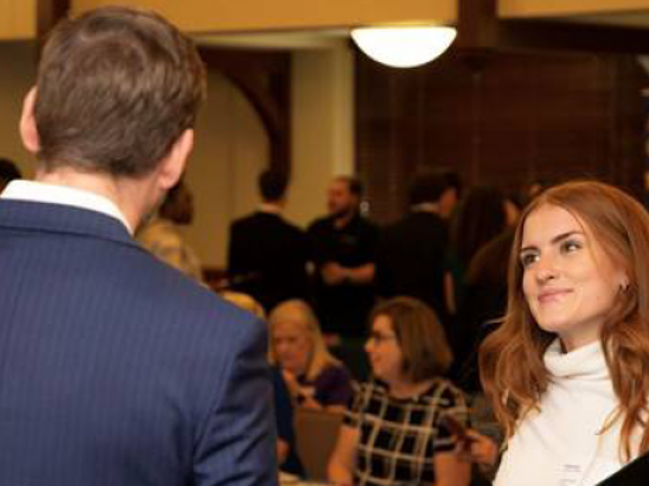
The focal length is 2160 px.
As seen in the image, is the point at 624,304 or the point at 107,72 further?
the point at 624,304

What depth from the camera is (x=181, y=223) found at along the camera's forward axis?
30.5ft

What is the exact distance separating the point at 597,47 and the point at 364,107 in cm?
494

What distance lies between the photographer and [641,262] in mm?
3413

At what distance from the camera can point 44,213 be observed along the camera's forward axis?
224 centimetres

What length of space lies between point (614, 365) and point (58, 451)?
1371 millimetres

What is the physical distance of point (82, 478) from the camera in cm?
215

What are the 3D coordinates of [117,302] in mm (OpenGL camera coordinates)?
(-208, -60, -2178)

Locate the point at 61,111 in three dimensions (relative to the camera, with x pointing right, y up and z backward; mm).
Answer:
(-266, 133, -2188)

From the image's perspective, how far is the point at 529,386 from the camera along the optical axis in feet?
11.4

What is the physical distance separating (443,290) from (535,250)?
21.6 ft

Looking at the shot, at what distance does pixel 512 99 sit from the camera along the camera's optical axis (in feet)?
48.6

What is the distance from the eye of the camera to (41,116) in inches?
86.9

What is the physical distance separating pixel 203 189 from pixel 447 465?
34.5ft

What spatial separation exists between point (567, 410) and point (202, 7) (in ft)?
21.3

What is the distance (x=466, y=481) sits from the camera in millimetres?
6313

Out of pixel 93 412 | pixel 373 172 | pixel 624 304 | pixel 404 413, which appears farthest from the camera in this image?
pixel 373 172

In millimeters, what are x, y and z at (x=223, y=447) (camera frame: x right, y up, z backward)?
(-101, -206, -2172)

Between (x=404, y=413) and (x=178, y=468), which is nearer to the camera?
(x=178, y=468)

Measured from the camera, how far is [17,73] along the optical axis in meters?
11.5

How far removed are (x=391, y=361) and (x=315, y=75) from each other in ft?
30.3

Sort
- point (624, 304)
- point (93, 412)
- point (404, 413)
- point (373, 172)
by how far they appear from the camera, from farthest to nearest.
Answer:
point (373, 172) → point (404, 413) → point (624, 304) → point (93, 412)

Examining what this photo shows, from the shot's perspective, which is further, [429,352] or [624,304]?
[429,352]
